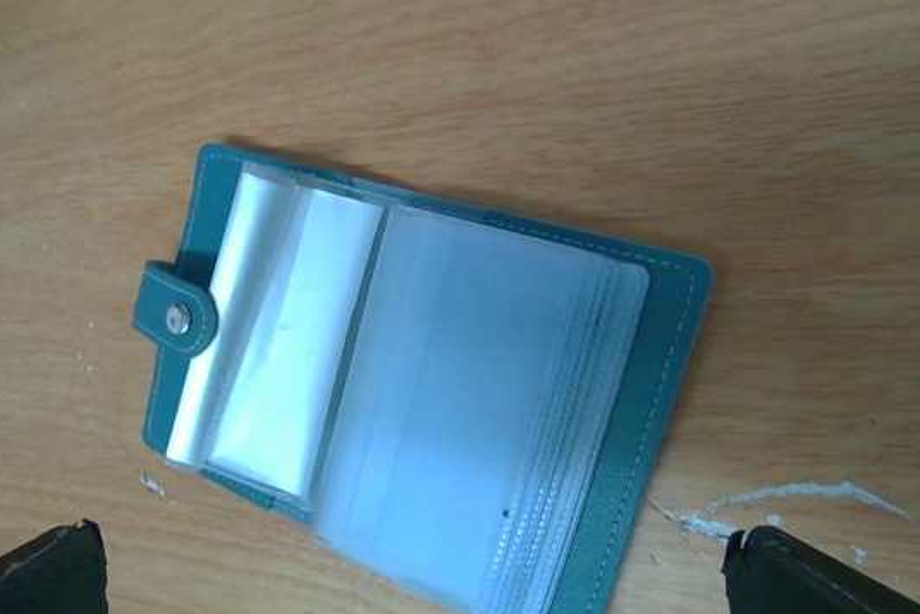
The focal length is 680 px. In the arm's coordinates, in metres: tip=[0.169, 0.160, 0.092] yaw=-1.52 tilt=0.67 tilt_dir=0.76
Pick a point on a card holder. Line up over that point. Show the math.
Card holder: pixel (427, 379)
Going straight down, the gripper lands at: (557, 475)
Gap right in the picture ≈ -0.032 m
Gap up in the picture ≈ 0.022 m
Picture right, in the arm's axes = (cos(yaw), sin(yaw)) = (cos(-1.52), sin(-1.52)) = (0.051, -0.999)
Picture up, in the arm's axes = (-sin(yaw), cos(yaw)) = (0.999, 0.051)
Move = gap right × picture right + gap up × picture up = -0.032 × (0.051, -0.999) + 0.022 × (0.999, 0.051) = (0.020, 0.033) m
Goal = tip + move = (0.169, 0.160) + (0.020, 0.033) = (0.189, 0.193) m
Distance to move = √(0.020² + 0.033²) = 0.039 m
Lined up to begin with (within 0.02 m)? 0.039 ≥ 0.02, so no
